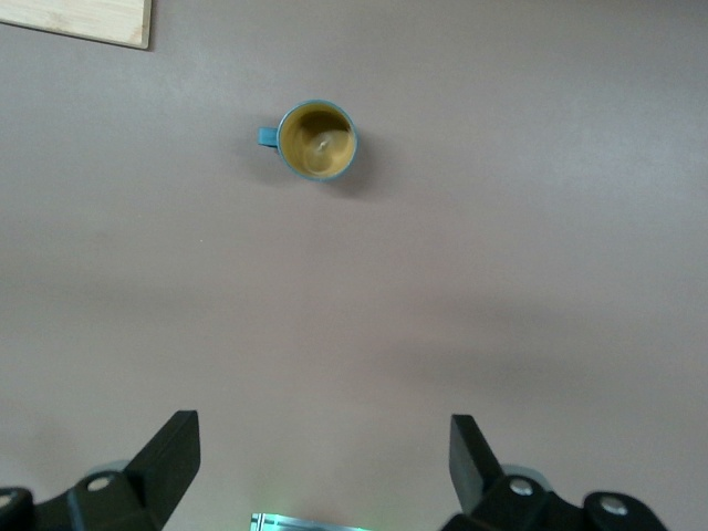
Left/right offset of the cup with respect to the end effector? -> left: 4 cm
Is the cup still farther away than 68 cm along the line the tool tip is pointing? -> no
My hand camera: how far up or down to the cup from my aim? -> up: 18 cm
